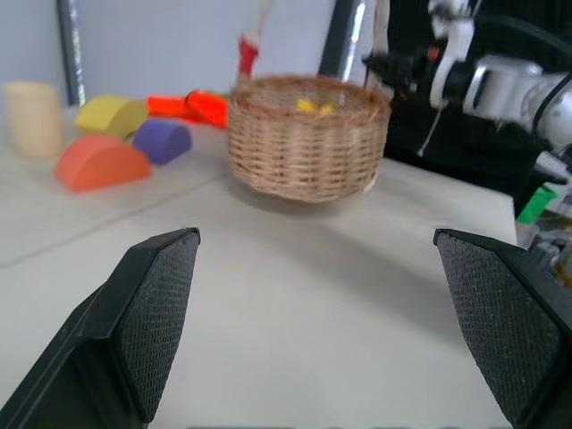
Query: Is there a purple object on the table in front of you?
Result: Yes, there is.
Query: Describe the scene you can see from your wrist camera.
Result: A pale tabletop stretches out between two dark gripper fingers, with a woven basket holding something yellow near the back. To the left are a cream cylinder and some yellow, orange and purple blocks, with a bright orange-red item beside the basket. Another robot arm and some clutter are blurry in the background on the right.
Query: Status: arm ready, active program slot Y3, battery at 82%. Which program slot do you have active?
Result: Slot Y3
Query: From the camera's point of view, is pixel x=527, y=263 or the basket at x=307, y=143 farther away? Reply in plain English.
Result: The basket at x=307, y=143 is further.
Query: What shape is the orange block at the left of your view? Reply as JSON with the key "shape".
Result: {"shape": "half circle"}
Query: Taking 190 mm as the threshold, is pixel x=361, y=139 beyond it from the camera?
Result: Yep
